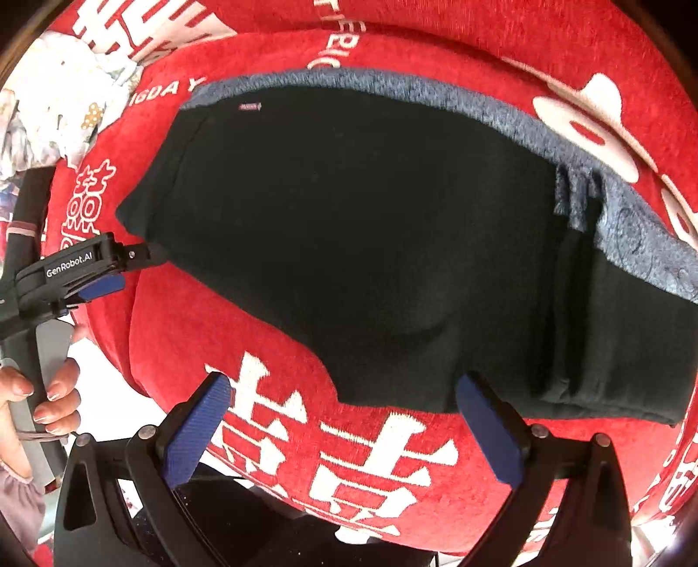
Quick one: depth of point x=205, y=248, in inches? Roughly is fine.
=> It's 7 inches away.
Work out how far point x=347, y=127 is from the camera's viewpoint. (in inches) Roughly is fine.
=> Maybe 6 inches.
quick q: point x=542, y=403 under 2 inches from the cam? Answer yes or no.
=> No
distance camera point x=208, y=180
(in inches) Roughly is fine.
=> Point x=208, y=180 sits about 7 inches away.
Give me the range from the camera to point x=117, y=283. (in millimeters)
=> 159 millimeters, roughly.
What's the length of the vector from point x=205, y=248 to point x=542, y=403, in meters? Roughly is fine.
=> Around 0.26 meters, point to point.
